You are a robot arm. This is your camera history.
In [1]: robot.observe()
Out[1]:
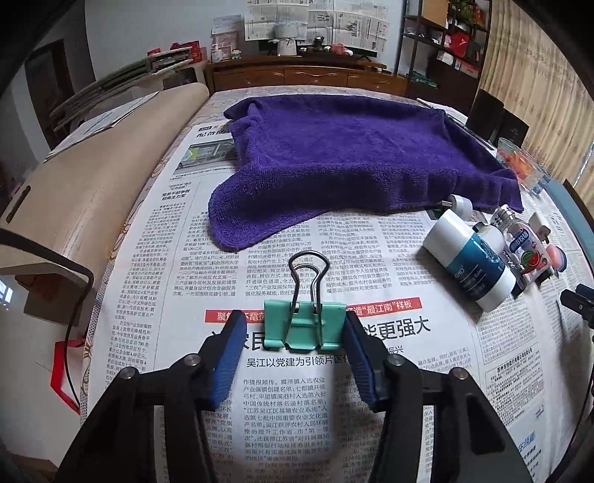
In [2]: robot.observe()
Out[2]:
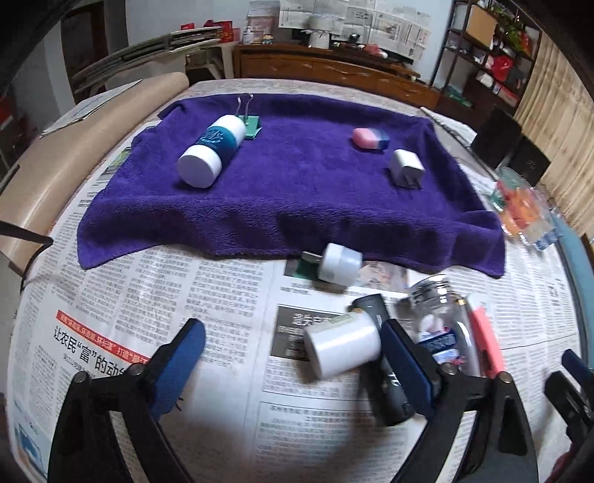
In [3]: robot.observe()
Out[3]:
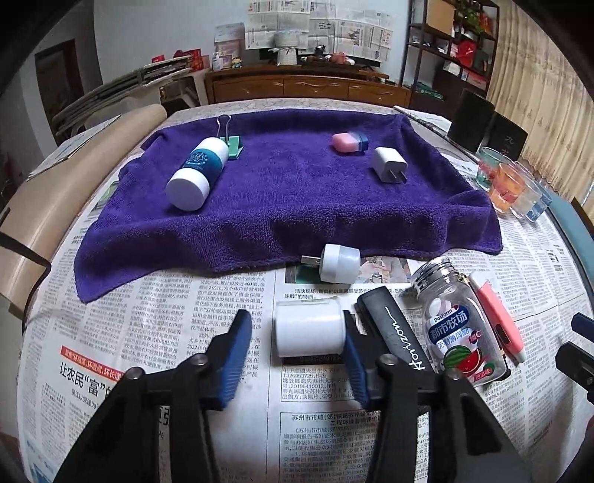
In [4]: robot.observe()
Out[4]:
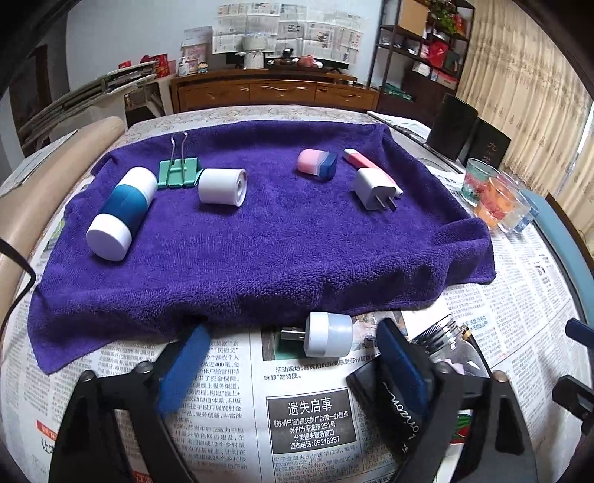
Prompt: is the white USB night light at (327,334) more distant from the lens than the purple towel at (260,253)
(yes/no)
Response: No.

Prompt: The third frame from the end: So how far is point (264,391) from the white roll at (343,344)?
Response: 49 millimetres.

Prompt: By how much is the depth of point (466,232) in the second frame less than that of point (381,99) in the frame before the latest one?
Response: 1418 millimetres.

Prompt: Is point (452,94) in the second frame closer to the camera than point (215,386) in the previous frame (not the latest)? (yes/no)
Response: No.

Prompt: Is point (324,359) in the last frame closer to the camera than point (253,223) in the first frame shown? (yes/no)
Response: Yes.

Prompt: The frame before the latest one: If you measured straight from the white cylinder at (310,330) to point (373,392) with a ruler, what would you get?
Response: 41 millimetres.

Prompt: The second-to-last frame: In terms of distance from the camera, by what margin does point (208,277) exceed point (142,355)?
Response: 35 millimetres.

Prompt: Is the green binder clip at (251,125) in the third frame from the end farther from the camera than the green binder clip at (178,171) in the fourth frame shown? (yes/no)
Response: Yes.

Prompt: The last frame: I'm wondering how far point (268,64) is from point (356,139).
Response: 1804 millimetres.

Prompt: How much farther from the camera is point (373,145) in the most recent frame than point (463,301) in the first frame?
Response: 107 millimetres.

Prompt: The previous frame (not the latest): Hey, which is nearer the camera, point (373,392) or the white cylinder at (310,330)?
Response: Point (373,392).

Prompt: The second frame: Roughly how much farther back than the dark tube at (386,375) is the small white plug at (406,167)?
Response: 73 millimetres.

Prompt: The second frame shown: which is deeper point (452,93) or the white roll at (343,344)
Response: Point (452,93).

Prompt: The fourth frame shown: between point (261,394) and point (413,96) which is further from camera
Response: Point (413,96).

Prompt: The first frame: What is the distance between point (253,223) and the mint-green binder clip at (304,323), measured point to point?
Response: 80 millimetres.

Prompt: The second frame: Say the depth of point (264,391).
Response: 103 millimetres.

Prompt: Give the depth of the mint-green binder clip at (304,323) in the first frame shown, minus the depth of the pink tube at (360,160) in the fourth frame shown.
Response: -108 millimetres.

